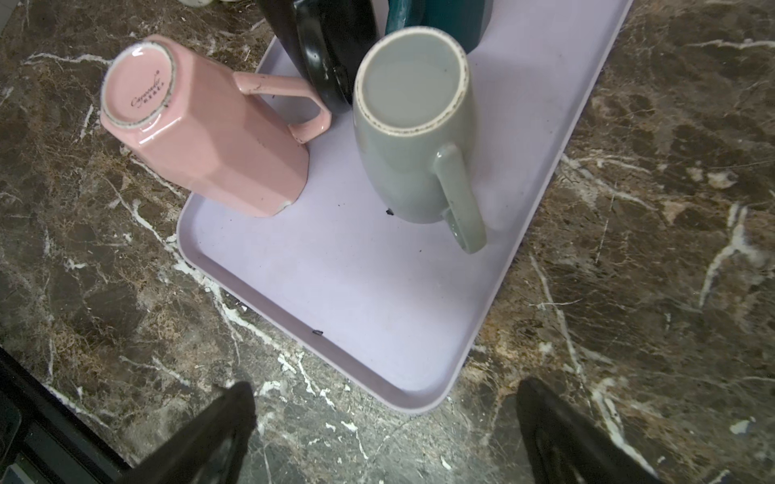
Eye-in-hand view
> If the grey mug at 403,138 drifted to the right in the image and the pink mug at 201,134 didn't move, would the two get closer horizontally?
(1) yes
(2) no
(2)
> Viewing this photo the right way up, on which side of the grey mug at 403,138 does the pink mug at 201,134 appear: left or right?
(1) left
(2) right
(1)
